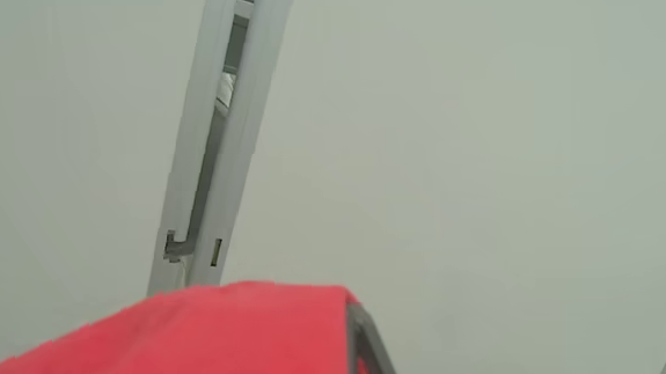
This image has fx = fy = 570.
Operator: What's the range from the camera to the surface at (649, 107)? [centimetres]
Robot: 88.6 centimetres from the camera.
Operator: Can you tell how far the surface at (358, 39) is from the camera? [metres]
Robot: Looks like 0.666 metres.
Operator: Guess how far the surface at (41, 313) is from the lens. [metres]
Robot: Estimated at 0.593 metres.
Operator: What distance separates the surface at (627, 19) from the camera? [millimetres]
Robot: 819 millimetres.
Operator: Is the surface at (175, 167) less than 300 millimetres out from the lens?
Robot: No
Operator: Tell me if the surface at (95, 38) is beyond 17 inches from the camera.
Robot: Yes
